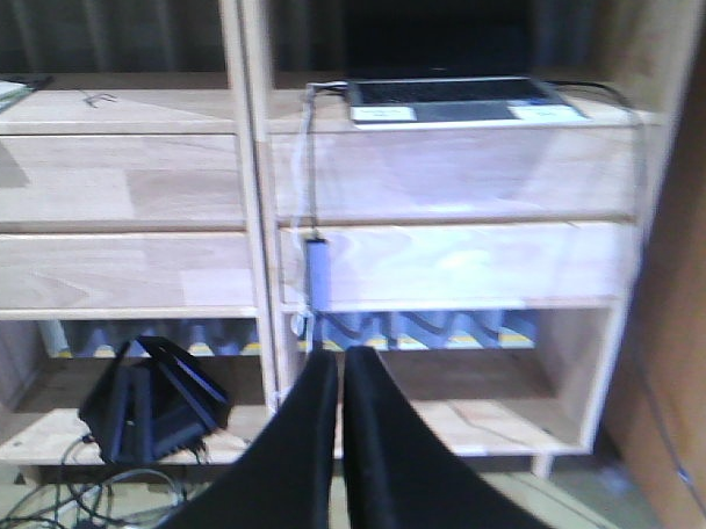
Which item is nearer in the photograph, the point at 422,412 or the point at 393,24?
the point at 393,24

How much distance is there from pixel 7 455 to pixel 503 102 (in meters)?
1.110

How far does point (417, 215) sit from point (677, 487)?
0.702 m

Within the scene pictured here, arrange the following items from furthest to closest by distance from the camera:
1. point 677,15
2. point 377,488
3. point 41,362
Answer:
1. point 41,362
2. point 677,15
3. point 377,488

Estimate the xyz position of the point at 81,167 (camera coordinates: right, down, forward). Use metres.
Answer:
(-0.386, -0.138, 0.810)

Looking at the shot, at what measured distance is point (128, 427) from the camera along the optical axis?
1085 mm

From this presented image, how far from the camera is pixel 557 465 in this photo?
1.235 meters

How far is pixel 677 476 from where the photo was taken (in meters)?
1.060

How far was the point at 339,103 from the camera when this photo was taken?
85.5cm

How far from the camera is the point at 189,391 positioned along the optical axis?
1.116 m

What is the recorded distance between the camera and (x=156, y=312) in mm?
941

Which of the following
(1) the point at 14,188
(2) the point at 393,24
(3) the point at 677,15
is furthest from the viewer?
(2) the point at 393,24

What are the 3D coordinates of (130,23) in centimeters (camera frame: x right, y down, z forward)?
(-41.8, -45.3, 106.2)

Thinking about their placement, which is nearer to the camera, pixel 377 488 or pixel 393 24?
pixel 377 488

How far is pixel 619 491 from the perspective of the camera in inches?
46.35

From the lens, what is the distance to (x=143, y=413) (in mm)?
1073

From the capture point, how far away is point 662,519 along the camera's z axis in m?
1.111

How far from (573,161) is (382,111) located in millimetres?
287

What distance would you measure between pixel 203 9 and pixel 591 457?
1196mm

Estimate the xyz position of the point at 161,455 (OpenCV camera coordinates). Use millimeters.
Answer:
(-360, 360, 1094)

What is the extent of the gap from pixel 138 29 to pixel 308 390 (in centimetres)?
114.8

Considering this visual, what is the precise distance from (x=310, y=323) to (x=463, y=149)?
1.219 ft

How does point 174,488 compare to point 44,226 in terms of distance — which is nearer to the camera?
point 44,226
